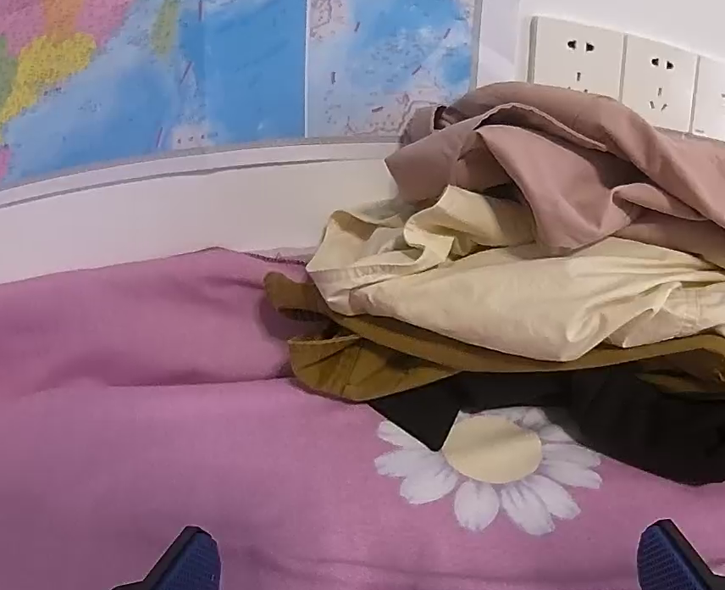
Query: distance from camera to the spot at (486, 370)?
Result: 29.6 cm.
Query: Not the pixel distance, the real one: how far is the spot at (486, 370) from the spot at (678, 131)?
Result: 31.8 cm.
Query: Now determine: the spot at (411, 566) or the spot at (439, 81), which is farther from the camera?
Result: The spot at (439, 81).
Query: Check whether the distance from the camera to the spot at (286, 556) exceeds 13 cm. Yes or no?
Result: Yes.
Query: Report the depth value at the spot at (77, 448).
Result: 29.0 cm.
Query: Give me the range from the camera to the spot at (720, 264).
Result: 26.8 cm.
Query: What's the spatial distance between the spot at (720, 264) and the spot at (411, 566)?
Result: 25.4 cm.
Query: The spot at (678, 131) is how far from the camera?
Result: 40.8 cm.
